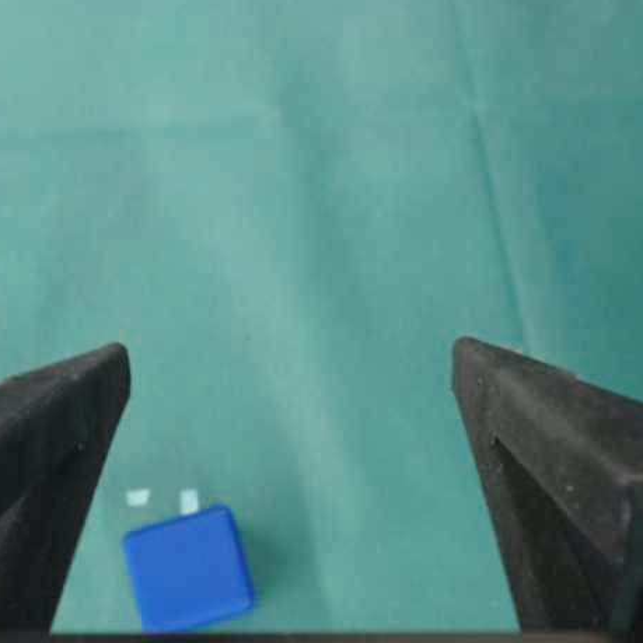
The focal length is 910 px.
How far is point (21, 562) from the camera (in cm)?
12.0
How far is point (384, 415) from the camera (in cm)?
38.4
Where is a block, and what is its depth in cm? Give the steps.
Location: (188, 569)
Endpoints: (134, 587), (242, 556)
Apparent size = sqrt((242 - 134)^2 + (587 - 556)^2) = 112 px
Real size ≈ 3.8 cm
Depth = focal length * real size / apparent size = 910 * 3.8 / 112 = 30.9 cm
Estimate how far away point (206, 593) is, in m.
0.31
